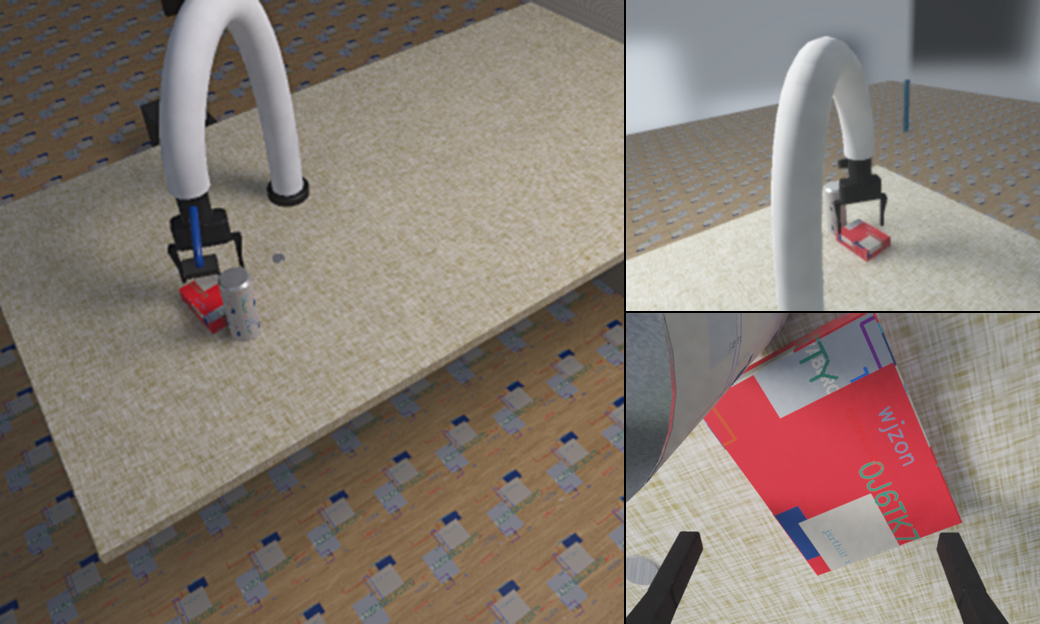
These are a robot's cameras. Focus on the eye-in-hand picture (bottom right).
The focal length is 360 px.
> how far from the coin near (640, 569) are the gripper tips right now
5.9 inches.
